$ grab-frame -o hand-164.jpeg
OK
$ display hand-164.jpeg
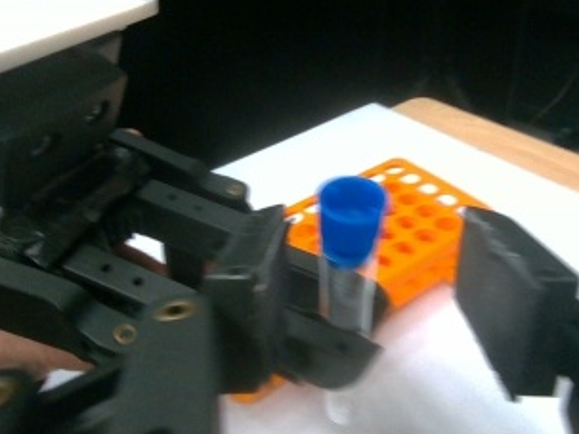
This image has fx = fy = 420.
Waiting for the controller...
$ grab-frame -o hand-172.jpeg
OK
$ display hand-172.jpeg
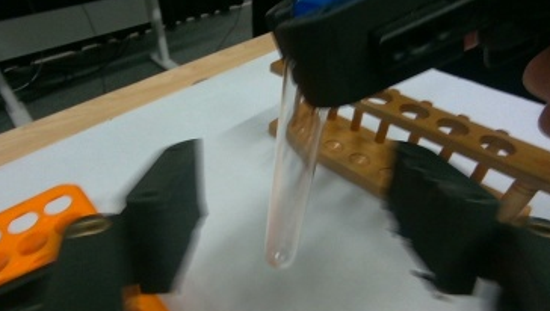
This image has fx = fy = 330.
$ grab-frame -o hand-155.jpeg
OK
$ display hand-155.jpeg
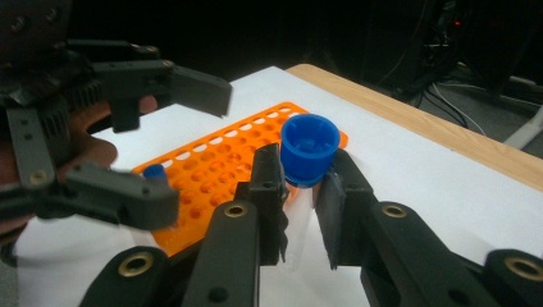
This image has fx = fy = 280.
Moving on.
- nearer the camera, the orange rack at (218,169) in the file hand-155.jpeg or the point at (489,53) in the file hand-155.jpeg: The orange rack at (218,169) in the file hand-155.jpeg
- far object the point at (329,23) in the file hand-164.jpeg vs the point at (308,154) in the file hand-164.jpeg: The point at (329,23) in the file hand-164.jpeg
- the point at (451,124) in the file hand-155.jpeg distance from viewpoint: 46.1cm
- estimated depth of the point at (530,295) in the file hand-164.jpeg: 6.8cm
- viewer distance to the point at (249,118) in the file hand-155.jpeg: 38.6cm
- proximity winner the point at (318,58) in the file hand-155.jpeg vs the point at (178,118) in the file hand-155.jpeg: The point at (178,118) in the file hand-155.jpeg
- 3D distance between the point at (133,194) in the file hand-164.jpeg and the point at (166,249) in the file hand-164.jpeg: 3.3cm
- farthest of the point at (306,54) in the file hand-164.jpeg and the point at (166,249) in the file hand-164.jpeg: The point at (306,54) in the file hand-164.jpeg
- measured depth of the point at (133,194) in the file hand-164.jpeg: 15.7cm
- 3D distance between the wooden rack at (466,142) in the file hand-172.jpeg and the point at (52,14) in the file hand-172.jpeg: 170.8cm
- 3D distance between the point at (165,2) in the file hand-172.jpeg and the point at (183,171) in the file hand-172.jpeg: 239.7cm
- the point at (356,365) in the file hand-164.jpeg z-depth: 12.0cm
